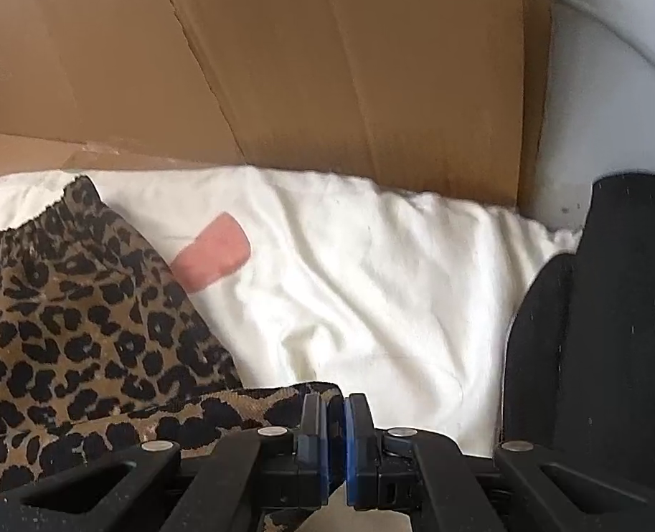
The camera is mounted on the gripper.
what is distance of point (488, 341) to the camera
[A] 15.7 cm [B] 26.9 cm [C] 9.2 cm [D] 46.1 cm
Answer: B
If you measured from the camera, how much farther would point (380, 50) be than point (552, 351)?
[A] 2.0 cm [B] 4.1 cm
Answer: B
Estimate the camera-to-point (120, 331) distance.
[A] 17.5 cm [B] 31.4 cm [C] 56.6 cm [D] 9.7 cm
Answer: B
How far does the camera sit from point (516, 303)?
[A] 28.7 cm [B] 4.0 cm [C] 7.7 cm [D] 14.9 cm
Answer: A
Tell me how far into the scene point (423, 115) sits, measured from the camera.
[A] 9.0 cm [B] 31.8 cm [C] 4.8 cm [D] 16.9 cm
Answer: B
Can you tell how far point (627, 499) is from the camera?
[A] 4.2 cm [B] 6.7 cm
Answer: B
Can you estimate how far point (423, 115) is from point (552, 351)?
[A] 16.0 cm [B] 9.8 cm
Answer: A
